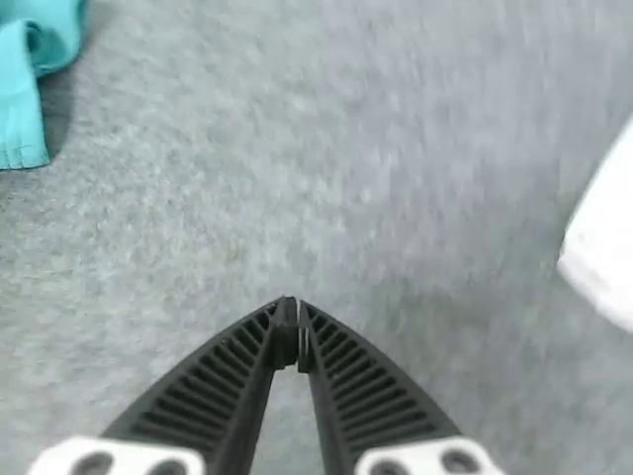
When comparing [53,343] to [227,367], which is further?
[53,343]

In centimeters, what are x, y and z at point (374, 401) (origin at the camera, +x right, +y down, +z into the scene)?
(1.0, 3.3, 9.1)

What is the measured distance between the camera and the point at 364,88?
10.58 inches

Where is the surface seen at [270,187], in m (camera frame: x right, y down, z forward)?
(-0.030, -0.028, 0.244)

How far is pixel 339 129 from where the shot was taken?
0.258m

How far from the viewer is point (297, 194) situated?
0.243m

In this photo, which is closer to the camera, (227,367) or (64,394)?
(227,367)

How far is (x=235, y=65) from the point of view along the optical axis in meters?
0.274

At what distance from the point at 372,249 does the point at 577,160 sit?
0.130 m

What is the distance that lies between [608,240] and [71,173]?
0.271m

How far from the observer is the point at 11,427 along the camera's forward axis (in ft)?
0.642

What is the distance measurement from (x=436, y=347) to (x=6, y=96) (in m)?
0.261

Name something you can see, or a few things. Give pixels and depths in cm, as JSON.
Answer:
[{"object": "folded white shirt", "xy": [603, 237], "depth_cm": 20.1}]

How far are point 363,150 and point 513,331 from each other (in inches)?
4.85

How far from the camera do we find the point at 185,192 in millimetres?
242

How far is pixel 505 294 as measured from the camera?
0.225 metres

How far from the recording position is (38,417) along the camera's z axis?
7.79 inches
